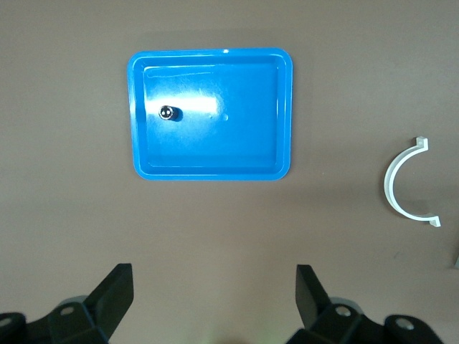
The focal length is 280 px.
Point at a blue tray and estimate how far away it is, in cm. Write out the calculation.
Position in the image: (228, 96)
Endpoints: (130, 114), (290, 114)
Size in the image = 290 - 130 = 160 px
Real size: about 33.3 cm
Distance from the camera = focal length * real size / size in the image = 280 * 33.3 / 160 = 58.3 cm
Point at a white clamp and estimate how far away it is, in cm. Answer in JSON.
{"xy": [421, 146], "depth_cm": 56.7}
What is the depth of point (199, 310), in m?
0.69
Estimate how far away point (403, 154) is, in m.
0.58
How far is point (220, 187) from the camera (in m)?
0.63
